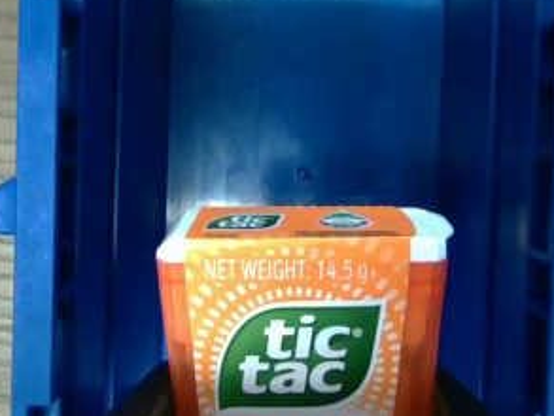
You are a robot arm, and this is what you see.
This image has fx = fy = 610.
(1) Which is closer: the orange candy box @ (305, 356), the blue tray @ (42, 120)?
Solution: The closer one is the orange candy box.
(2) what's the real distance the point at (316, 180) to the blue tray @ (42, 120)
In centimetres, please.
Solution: About 9.4 centimetres apart.
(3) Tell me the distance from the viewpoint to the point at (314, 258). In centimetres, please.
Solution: 7.2 centimetres from the camera.
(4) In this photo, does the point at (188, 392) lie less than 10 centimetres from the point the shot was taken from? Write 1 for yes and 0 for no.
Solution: 1
